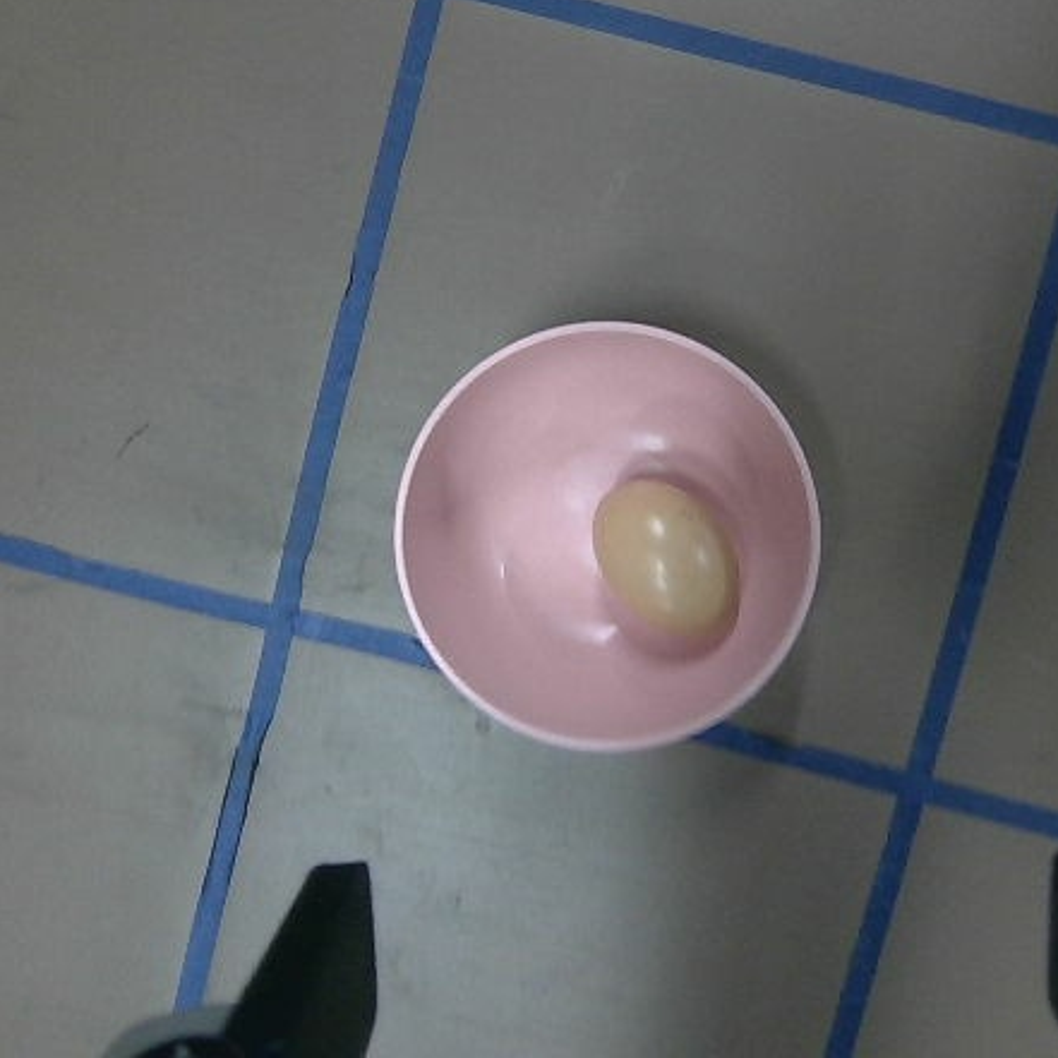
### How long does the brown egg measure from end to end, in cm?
5.9 cm.

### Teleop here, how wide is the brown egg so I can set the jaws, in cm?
4.1 cm.

